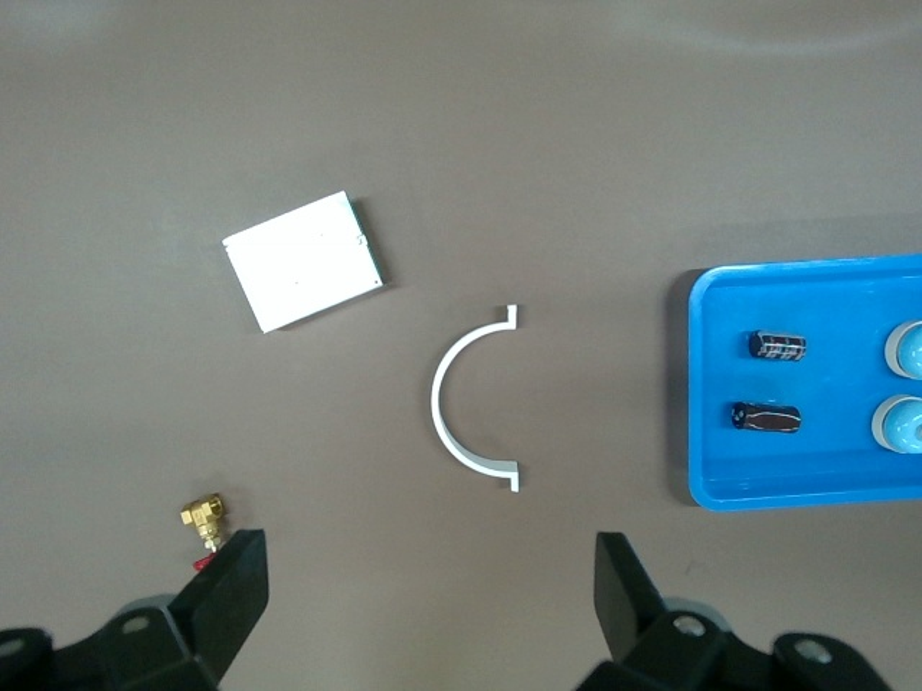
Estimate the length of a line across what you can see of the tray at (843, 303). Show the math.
Real span ~ 26.0 cm
Edges: (805, 262), (805, 504)
Span in pixels = 504 - 262 = 242 px
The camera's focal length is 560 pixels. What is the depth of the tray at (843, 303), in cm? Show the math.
Depth = focal length * real span / span in pixels = 560 * 26.0 / 242 = 60.2 cm
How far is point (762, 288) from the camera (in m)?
0.596
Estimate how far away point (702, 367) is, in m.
0.576
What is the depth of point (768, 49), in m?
0.564
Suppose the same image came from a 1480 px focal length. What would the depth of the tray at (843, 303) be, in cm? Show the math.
Depth = focal length * real span / span in pixels = 1480 * 26.0 / 242 = 159.0 cm
